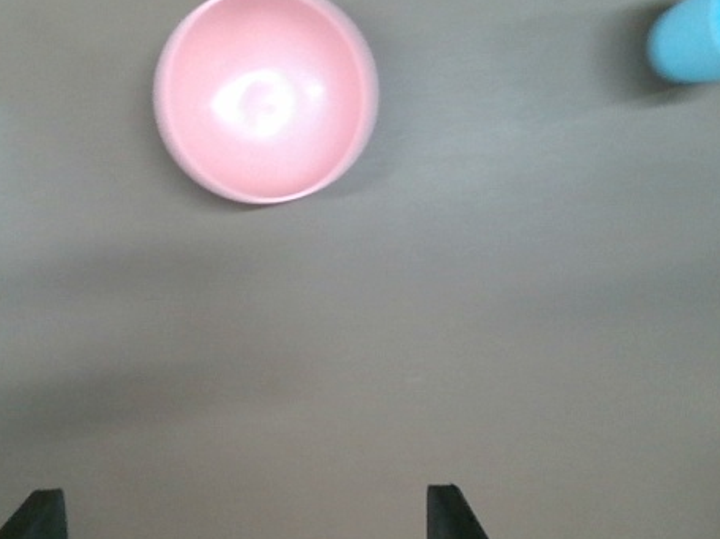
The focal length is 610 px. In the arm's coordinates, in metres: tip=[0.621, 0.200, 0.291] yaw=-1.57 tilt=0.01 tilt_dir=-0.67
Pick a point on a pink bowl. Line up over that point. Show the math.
Pink bowl: pixel (268, 92)
Going straight down, the gripper lands at: (270, 308)
Error right in the image ≈ 0.001 m
Error up in the image ≈ 0.154 m
Image right, in the arm's axes = (cos(yaw), sin(yaw)) = (cos(-1.57), sin(-1.57)) = (0.001, -1.000)
Image up, in the arm's axes = (-sin(yaw), cos(yaw)) = (1.000, 0.001)
Move = error right · image right + error up · image up = 0.001 · (0.001, -1.000) + 0.154 · (1.000, 0.001) = (0.154, -0.001) m
Target = tip + move = (0.621, 0.200) + (0.154, -0.001) = (0.775, 0.199) m
Length of the move = √(0.154² + (-0.001)²) = 0.154 m
Lined up before moving (within 0.02 m)? 0.154 ≥ 0.02, so no
